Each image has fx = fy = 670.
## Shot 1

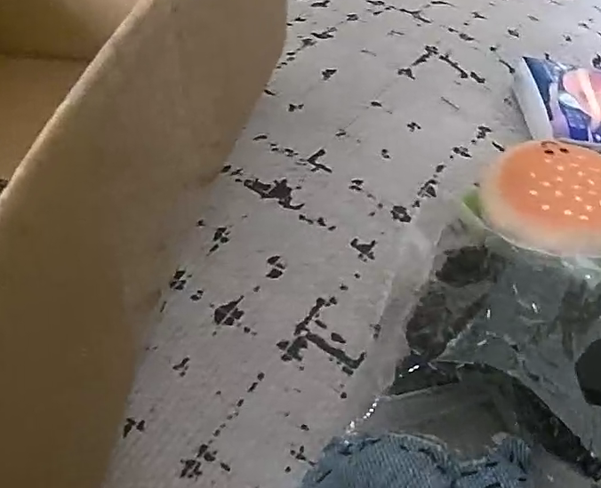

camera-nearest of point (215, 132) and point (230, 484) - point (230, 484)
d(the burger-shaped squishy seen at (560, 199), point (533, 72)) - 7.8 centimetres
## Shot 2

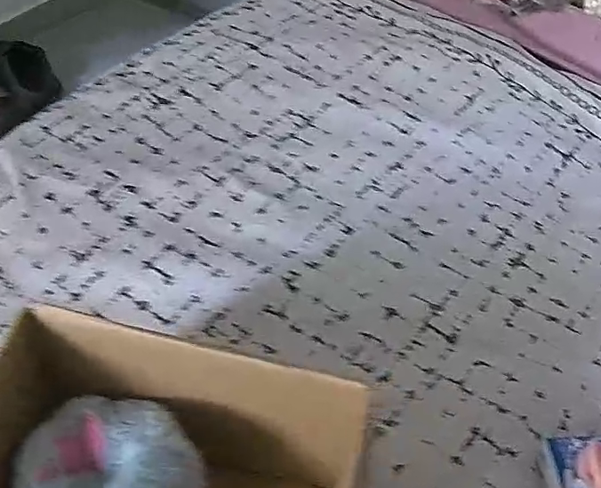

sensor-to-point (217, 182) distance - 46.4 centimetres
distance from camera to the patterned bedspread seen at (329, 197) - 46.6 centimetres
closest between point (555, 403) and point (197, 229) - point (555, 403)
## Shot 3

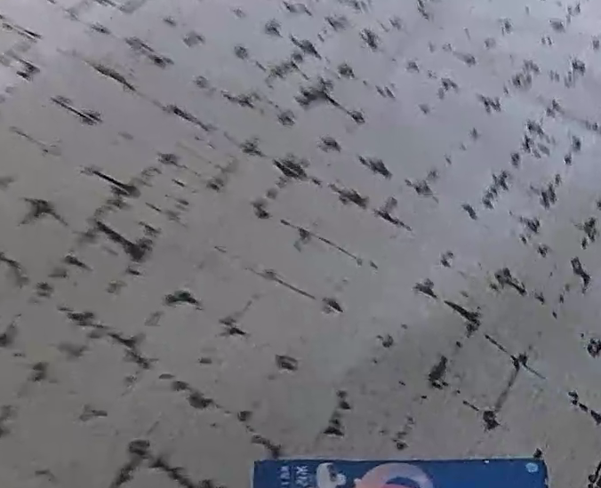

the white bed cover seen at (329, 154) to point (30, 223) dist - 10.7 centimetres
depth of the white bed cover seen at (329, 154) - 24.0 centimetres
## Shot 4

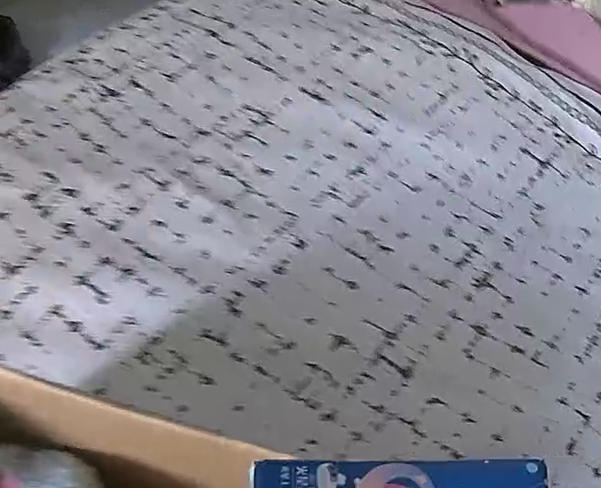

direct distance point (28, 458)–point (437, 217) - 30.7 centimetres
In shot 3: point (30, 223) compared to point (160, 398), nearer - point (160, 398)
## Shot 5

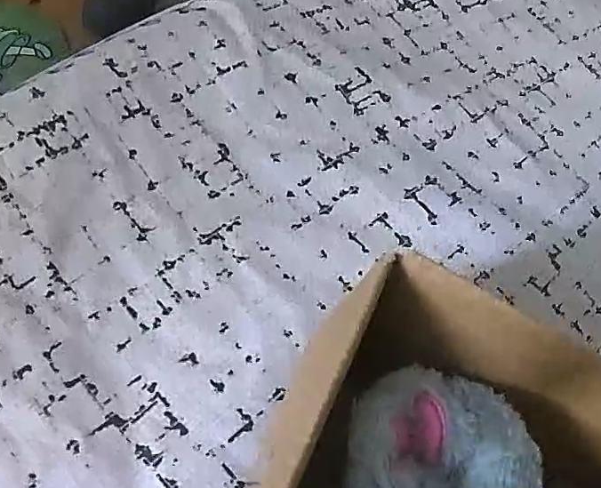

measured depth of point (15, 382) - 25.5 centimetres
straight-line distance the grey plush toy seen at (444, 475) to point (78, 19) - 100.9 centimetres
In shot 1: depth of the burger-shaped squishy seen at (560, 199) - 19.8 centimetres
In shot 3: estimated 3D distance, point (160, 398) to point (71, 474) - 3.3 centimetres
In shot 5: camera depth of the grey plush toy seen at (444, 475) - 21.0 centimetres
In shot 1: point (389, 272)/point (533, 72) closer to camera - point (389, 272)
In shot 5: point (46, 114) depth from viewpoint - 31.7 centimetres
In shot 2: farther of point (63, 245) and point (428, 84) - point (428, 84)
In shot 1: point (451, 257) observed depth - 19.4 centimetres
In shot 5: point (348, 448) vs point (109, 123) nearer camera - point (348, 448)
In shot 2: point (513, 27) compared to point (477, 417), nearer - point (477, 417)
